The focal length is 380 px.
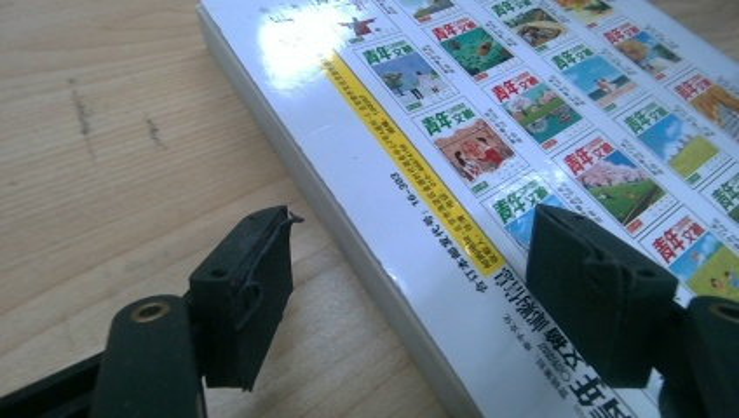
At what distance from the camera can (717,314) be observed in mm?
53

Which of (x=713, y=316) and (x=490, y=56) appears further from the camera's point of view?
(x=490, y=56)

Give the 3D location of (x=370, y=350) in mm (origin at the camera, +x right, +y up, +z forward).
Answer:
(0, -42, 111)

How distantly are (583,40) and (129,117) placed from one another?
18.5 cm

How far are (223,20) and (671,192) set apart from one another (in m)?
0.168

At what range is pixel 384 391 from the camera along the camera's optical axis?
0.106 metres

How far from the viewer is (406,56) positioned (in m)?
0.141

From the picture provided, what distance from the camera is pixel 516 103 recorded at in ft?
0.450

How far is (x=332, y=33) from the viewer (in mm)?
141

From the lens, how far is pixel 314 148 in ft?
0.370

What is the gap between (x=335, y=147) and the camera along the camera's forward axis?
11.3 centimetres

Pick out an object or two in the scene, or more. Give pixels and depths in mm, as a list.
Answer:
- book [487,148]: 125 mm

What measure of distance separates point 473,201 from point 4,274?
0.141m

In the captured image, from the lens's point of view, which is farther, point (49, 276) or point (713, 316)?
point (49, 276)

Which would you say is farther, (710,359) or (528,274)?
(528,274)

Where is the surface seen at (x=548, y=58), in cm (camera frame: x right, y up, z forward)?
(7.1, 6.1, 15.1)

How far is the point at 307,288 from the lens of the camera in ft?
0.385

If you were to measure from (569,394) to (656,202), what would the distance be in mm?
76
